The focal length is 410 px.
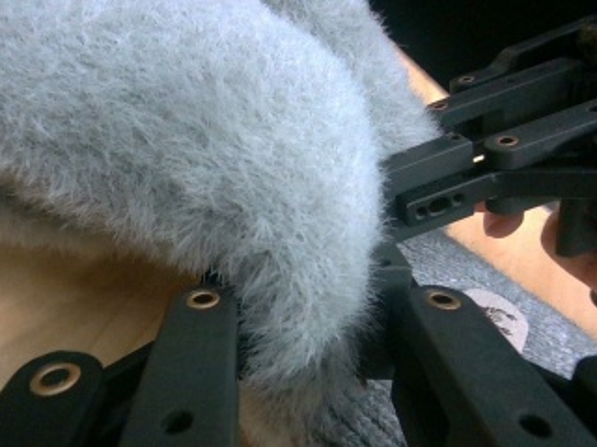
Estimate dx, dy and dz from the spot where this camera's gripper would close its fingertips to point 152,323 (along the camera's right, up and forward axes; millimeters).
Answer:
(-51, -28, 26)

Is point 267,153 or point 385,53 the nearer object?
point 267,153

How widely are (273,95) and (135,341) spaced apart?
97 millimetres

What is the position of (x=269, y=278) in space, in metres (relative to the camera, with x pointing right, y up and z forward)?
(-0.006, -0.011, 0.078)

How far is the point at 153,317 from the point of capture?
14.2 centimetres

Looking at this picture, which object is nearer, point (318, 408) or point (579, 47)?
point (318, 408)

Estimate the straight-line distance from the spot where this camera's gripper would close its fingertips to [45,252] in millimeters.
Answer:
90

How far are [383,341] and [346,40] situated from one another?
82 millimetres

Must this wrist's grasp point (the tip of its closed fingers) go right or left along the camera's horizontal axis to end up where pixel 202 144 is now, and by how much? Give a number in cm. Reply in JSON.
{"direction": "left", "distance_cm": 1.8}

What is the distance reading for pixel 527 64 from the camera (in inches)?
5.70

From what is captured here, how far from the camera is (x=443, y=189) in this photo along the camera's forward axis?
0.303 feet

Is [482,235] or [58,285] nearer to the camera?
[58,285]

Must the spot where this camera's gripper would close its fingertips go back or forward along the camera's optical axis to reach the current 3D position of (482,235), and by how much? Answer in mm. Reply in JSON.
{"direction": "forward", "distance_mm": 170}

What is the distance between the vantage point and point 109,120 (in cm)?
7.7

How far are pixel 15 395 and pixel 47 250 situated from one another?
0.320ft

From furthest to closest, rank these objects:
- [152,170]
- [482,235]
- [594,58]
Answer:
[482,235] → [594,58] → [152,170]

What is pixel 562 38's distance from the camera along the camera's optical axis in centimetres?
13.6

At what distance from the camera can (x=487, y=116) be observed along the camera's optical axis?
0.402 ft

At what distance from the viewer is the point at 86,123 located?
0.253ft

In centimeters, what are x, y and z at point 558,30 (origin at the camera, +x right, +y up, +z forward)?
(8.7, 6.5, 14.4)

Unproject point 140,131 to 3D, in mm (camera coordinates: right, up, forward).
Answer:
(-31, 18, 77)

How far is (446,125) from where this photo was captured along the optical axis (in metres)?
0.121

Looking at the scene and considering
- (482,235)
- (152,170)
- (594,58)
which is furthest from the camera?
(482,235)

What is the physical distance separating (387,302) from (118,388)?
2.08 inches

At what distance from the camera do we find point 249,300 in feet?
0.256

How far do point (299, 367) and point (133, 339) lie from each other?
81 mm
